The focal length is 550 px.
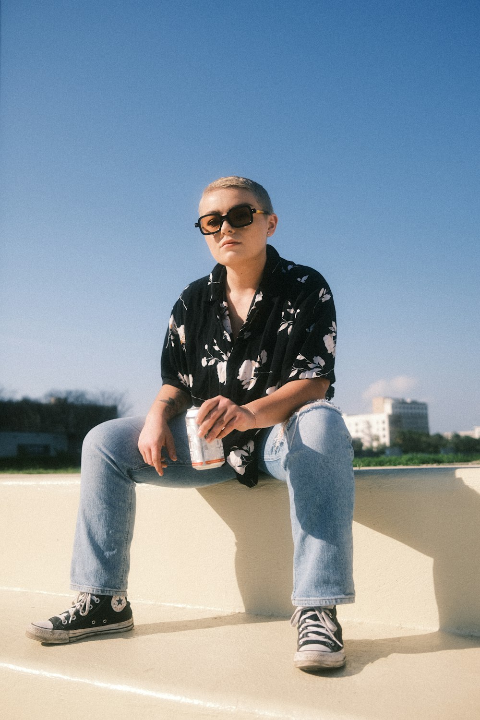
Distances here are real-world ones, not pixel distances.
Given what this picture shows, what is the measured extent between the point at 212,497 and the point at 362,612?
654 mm

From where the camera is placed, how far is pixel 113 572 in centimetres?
179

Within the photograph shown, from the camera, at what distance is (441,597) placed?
5.76 feet

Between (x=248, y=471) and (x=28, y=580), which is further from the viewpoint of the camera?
(x=28, y=580)

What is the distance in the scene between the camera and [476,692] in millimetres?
1261

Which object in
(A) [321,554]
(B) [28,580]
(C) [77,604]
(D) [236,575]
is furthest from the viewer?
(B) [28,580]

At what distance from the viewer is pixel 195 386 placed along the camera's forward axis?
2.07 meters

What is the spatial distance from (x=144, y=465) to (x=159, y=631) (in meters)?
0.54

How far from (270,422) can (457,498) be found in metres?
0.66

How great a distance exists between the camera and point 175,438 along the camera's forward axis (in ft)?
6.39

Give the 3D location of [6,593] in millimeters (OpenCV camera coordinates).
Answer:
(-1023, 1021, 2408)

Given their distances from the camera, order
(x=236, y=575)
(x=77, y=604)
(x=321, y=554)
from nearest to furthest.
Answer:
(x=321, y=554) → (x=77, y=604) → (x=236, y=575)

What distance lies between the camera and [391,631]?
1759mm

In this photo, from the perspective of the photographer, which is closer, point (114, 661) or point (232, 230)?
point (114, 661)

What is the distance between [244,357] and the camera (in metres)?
1.95

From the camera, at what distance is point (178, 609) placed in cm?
210

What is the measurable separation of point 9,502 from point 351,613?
1584 millimetres

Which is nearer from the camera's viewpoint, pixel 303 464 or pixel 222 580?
pixel 303 464

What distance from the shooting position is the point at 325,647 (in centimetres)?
140

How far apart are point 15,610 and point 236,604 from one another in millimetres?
853

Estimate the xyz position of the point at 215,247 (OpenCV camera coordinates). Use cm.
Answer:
(-9, -42, 204)

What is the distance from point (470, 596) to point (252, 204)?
4.91 feet

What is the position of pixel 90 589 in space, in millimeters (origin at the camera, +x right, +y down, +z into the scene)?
(-475, 730, 1755)
